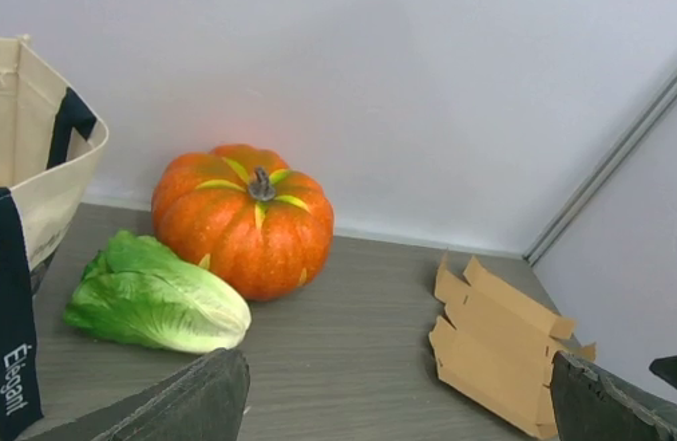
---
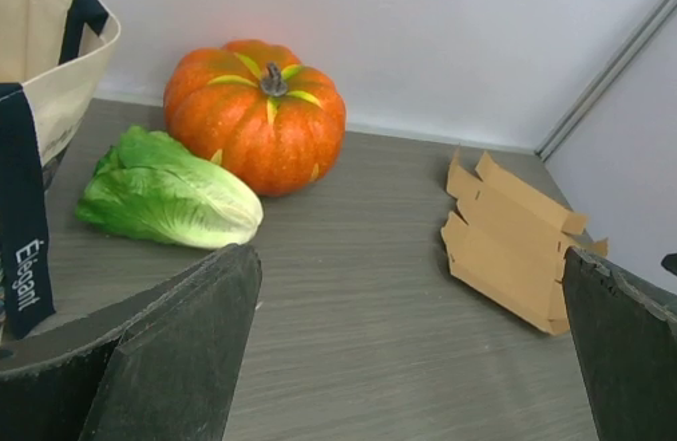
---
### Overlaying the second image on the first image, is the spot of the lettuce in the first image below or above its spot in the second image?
below

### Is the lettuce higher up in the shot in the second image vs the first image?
yes

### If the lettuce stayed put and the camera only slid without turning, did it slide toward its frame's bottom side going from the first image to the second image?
yes

